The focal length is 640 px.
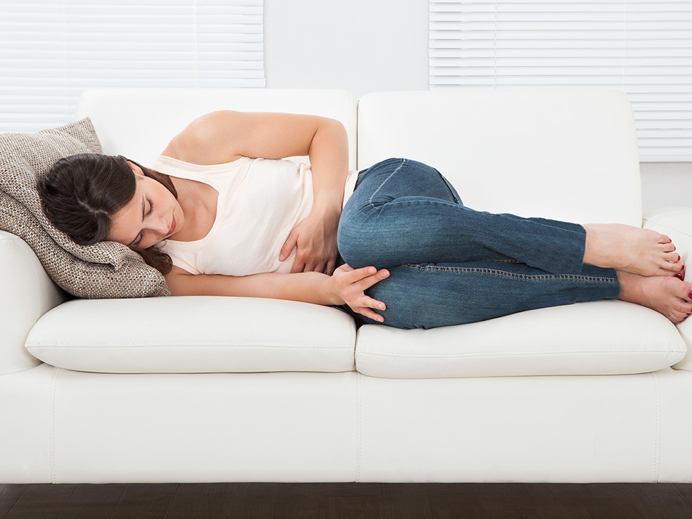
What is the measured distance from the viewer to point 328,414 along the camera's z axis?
1250mm

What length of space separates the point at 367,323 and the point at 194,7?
1.64m

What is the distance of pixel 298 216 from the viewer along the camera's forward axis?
1601 mm

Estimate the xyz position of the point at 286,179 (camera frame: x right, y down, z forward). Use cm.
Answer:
(-15, -20, 161)

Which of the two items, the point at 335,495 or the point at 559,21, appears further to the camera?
the point at 559,21

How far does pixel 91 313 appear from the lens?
1.28 metres

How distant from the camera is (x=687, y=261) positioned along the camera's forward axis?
1.33 m

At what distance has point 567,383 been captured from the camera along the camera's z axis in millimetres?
1241

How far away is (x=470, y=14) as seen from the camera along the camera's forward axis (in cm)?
244

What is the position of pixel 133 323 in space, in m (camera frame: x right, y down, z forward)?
(-0.41, 0.12, 1.24)

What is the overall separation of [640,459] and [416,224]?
2.07 feet

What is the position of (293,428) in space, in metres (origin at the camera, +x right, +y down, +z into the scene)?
(-0.10, 0.33, 1.25)

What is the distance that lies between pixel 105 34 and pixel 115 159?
132cm

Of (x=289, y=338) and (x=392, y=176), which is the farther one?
(x=392, y=176)

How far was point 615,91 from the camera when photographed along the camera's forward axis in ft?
6.36

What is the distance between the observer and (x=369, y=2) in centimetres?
242

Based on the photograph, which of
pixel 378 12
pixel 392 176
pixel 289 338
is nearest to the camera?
pixel 289 338

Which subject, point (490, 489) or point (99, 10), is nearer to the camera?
point (490, 489)

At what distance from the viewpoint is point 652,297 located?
1.30m

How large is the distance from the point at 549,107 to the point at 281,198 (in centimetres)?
87

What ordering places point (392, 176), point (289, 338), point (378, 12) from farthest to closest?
point (378, 12), point (392, 176), point (289, 338)

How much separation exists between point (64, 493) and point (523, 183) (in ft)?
4.75

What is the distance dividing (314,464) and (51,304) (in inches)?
26.2
